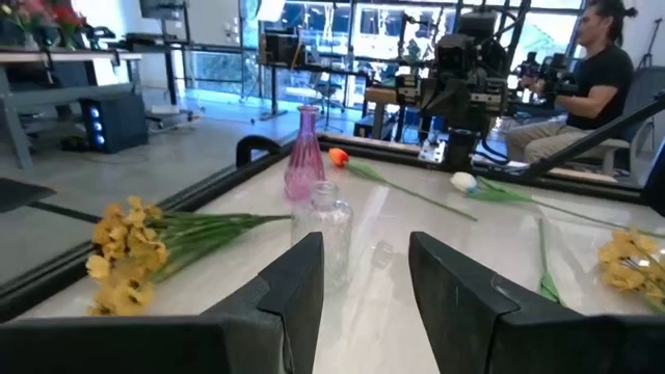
Question: What lateral offset do the fingertips have to make up to be aligned with the pink vase at (306,171)? Use centimeters.
Answer: 5.8 centimeters to the left

Question: How far ahead of the fingertips, in the direction they point, is the pink vase at (306,171)? Use centimeters.
Answer: 41.6 centimeters

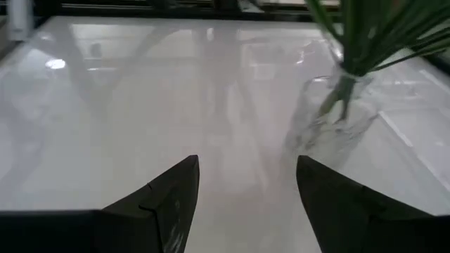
Question: What lateral offset do the fingertips have to make up to be aligned with the vase at (336,109)? Use centimeters.
Answer: 7.5 centimeters to the right

Question: How far ahead of the fingertips, in the direction they point, is the vase at (336,109)? Use centimeters.
Answer: 7.7 centimeters

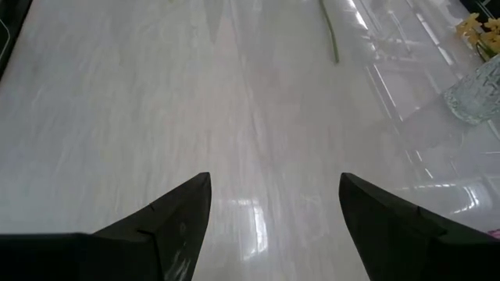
Question: What lateral offset do the fingertips have to make up to be aligned with the vase at (473,96)? Use centimeters.
Answer: 28.1 centimeters to the right

Question: How far ahead of the fingertips, in the direction they point, is the vase at (473,96)? Use centimeters.
Answer: 23.6 centimeters

